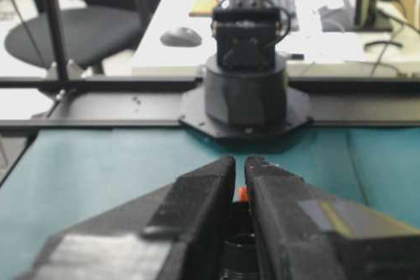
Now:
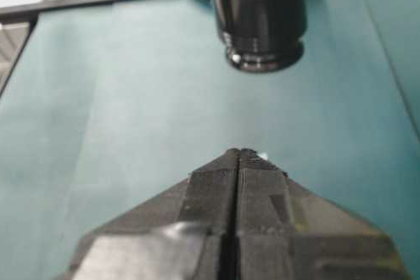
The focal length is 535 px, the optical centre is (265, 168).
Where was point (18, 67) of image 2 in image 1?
[11, 176]
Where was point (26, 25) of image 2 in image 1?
[24, 139]
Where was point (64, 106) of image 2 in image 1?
[50, 222]
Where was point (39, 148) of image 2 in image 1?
[19, 261]
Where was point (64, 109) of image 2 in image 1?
[51, 224]
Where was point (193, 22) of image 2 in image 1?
[186, 156]
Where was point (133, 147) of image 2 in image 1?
hidden
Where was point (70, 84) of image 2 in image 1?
[60, 201]
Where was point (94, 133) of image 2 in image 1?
hidden
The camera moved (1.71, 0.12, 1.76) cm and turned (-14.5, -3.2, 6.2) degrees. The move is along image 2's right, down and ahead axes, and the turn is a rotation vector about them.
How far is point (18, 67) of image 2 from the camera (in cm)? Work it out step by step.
In image 1: (11, 176)
Lens distortion: small
Without the rotation = (11, 176) rotated by (14.5, 3.2, -6.2) degrees = (37, 66)
Shift in x = 37 − 18 = 19 px
Pixels from centre = 37 − 265 = -228 px
Depth = (focal length × move right − pixels from centre × move ahead) ÷ shift = (535 × 1.71 − (-228) × 1.76) ÷ 19 = (914.85 − (-401.28)) ÷ 19 = 1316.13 ÷ 19 = 69.3 cm
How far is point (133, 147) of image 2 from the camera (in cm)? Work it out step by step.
In image 1: hidden, so can't triangulate
Depth ≈ 54.8 cm
